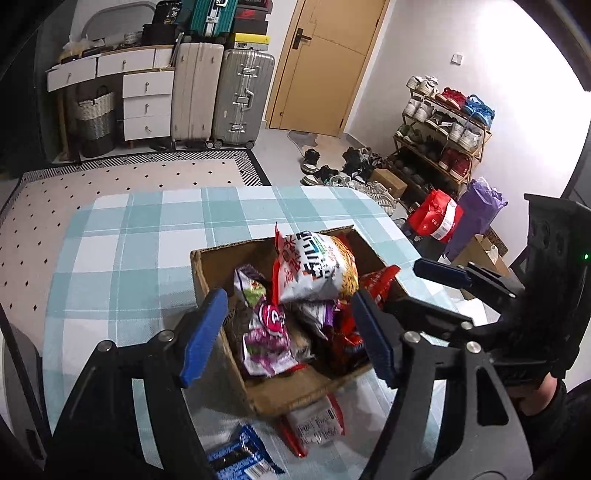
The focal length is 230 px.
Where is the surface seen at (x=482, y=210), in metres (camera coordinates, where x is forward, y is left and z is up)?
(1.019, -1.187, 0.129)

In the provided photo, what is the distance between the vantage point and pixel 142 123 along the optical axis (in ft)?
3.842

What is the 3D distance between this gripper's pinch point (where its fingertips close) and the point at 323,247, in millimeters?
71

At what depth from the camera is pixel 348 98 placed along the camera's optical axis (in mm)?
2164

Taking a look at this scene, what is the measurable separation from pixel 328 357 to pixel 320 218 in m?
0.287

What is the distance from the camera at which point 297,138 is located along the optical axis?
209.7 cm

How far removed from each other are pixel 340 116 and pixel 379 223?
2.266 m

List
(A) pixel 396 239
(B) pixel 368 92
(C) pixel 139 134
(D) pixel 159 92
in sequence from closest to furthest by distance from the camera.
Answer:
1. (A) pixel 396 239
2. (D) pixel 159 92
3. (C) pixel 139 134
4. (B) pixel 368 92

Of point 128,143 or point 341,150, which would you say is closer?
point 128,143

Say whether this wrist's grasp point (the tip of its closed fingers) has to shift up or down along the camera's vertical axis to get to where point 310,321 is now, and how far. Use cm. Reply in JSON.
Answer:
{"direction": "down", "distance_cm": 5.2}

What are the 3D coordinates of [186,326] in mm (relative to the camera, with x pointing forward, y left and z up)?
(82, 43, -40)

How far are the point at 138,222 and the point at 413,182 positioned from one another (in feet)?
5.520

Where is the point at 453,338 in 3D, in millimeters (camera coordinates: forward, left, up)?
(96, -95, -62)

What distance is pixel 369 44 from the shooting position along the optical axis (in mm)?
1696

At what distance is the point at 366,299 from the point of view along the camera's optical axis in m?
0.100

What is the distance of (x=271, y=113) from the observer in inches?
79.41

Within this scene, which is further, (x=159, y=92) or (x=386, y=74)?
(x=386, y=74)

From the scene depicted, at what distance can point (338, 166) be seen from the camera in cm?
184.2

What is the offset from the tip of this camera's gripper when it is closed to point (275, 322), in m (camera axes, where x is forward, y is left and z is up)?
(0.028, 0.010, -0.032)

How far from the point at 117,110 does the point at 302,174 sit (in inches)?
57.19

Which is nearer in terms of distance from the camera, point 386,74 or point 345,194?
point 345,194

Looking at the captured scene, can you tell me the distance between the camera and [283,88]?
6.093 ft

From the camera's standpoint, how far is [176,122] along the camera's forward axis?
1275mm

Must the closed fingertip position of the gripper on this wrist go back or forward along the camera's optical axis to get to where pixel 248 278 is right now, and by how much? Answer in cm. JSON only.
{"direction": "forward", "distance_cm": 3.4}

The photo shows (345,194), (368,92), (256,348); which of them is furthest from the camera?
(368,92)

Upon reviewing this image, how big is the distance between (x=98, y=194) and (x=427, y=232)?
1.683 metres

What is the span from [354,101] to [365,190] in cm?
141.5
